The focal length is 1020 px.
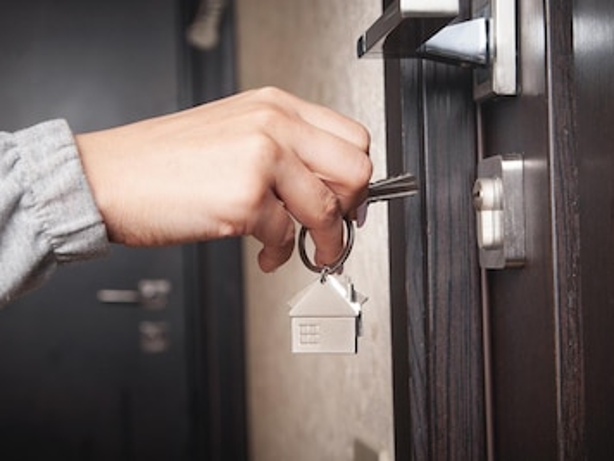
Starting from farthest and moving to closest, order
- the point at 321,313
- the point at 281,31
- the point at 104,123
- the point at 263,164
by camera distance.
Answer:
the point at 104,123 → the point at 281,31 → the point at 321,313 → the point at 263,164

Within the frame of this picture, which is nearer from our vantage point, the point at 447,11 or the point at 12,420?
the point at 447,11

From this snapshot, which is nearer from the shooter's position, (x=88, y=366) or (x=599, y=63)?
(x=599, y=63)

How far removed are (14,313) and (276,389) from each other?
0.96 m

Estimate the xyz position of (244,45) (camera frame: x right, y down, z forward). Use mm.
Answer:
(-160, -468, 2590)

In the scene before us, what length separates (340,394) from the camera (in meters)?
1.27

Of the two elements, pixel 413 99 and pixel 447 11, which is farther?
pixel 413 99

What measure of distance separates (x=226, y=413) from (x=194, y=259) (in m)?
0.42

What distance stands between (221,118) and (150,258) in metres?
2.18

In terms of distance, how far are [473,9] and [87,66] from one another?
2.17 metres

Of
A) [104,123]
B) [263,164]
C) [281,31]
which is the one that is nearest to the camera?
[263,164]

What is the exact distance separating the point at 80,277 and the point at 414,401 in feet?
6.77

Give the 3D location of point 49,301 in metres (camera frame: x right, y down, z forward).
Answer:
(-0.68, 0.19, 2.71)

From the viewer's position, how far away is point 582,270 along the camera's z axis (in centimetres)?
63

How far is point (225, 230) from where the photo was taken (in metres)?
0.58

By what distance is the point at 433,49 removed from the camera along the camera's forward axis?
692mm

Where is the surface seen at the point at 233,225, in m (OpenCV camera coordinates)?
(-0.04, 0.00, 0.58)

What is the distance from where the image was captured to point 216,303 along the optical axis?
2720 mm

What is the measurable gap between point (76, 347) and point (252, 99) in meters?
2.23

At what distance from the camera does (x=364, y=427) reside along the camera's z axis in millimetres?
1132

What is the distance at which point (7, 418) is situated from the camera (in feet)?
8.97

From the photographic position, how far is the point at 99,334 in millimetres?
2751

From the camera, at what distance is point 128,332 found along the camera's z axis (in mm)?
2767
